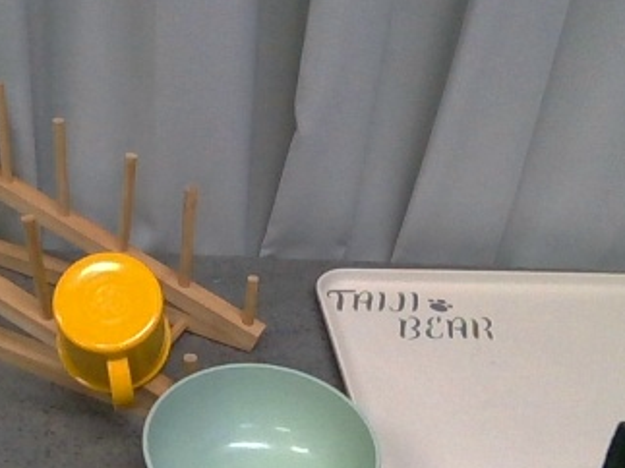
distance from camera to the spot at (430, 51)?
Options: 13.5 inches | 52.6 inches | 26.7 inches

26.7 inches

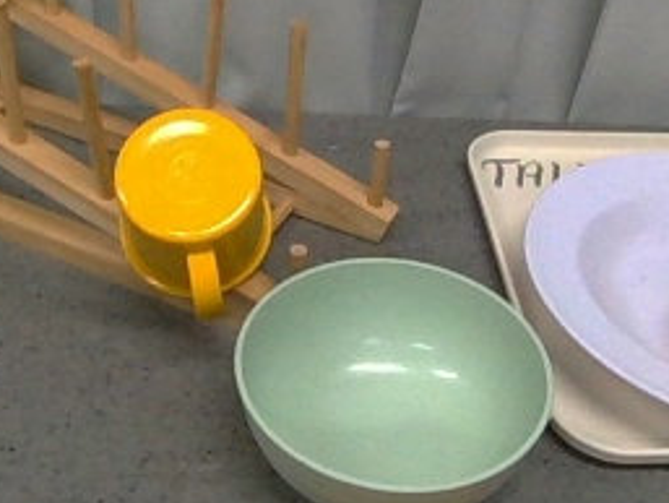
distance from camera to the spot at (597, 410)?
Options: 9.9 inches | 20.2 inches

20.2 inches

